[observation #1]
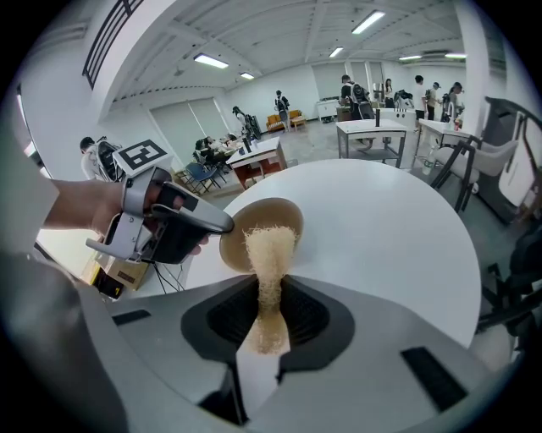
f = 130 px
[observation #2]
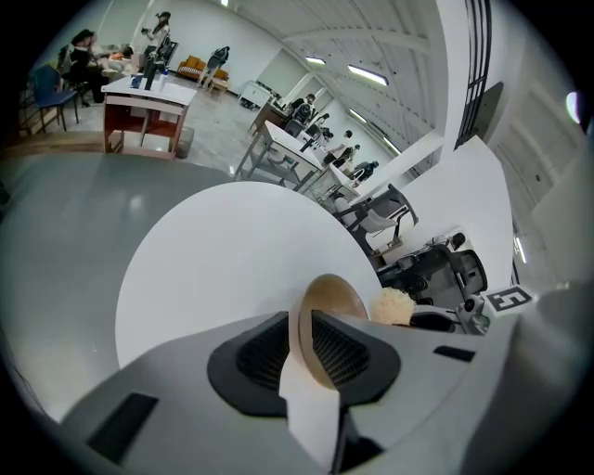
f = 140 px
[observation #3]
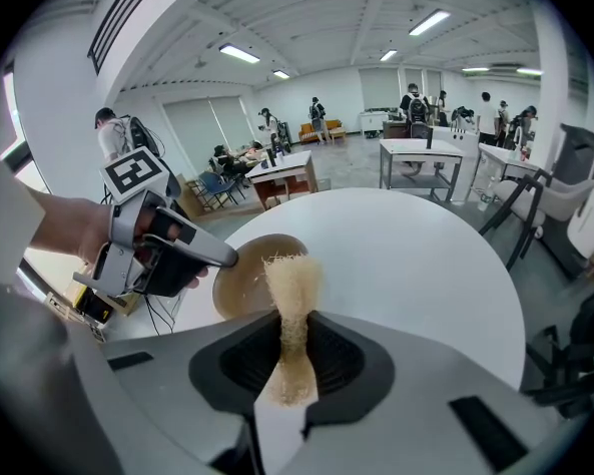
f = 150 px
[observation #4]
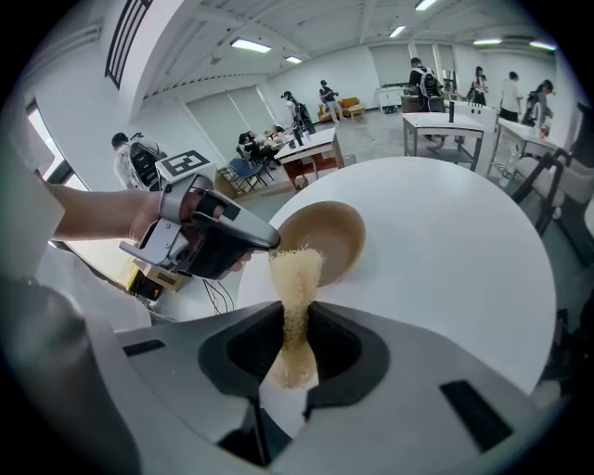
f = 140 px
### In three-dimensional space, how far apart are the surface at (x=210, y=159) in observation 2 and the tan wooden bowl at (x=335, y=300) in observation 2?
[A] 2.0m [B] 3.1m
A

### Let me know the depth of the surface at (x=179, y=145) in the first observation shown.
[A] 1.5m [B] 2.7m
B

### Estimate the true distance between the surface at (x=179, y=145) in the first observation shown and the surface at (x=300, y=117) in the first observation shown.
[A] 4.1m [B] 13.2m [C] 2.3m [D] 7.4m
A

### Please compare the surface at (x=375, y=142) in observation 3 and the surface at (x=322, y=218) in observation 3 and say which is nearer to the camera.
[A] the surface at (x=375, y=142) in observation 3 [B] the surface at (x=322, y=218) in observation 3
B

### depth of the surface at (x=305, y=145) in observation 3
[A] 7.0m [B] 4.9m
B

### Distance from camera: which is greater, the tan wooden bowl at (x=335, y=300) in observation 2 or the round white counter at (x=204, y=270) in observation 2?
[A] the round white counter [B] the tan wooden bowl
B

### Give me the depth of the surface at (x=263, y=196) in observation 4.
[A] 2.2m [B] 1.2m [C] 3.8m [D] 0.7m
A

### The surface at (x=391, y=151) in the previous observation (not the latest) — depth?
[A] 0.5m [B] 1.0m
B

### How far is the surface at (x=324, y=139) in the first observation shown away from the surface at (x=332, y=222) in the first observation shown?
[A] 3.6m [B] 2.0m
A

